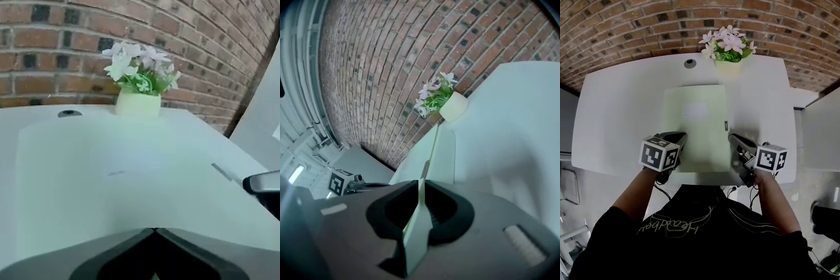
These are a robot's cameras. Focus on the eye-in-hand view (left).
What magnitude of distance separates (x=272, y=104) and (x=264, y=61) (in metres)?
0.339

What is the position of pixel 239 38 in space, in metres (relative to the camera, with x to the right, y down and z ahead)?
(0.469, -0.513, 0.580)

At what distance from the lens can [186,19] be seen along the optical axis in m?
0.435

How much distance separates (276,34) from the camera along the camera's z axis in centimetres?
67.5

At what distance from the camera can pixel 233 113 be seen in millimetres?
950

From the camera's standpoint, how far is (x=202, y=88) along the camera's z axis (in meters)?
0.666

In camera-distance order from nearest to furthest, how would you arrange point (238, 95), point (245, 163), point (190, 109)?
point (245, 163) → point (190, 109) → point (238, 95)

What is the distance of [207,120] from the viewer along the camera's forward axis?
0.838 metres

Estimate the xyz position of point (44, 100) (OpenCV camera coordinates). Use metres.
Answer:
(-0.269, -0.115, 0.395)

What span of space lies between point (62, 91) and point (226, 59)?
71.5cm

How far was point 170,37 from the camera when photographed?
18.03 inches

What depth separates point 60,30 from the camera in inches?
12.54

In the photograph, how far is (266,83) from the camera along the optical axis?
2.379 feet

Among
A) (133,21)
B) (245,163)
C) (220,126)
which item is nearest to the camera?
(245,163)

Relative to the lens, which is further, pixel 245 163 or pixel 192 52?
pixel 192 52

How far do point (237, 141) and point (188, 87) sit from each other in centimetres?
60.9

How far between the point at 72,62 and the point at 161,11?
303 mm

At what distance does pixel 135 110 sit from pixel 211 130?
0.874 ft

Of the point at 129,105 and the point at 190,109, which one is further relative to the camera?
the point at 190,109

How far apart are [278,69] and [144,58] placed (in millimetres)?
886

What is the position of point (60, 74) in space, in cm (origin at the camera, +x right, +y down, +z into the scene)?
(-21.7, -17.8, 38.1)

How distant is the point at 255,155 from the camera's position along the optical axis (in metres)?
0.835

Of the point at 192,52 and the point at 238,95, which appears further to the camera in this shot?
the point at 238,95
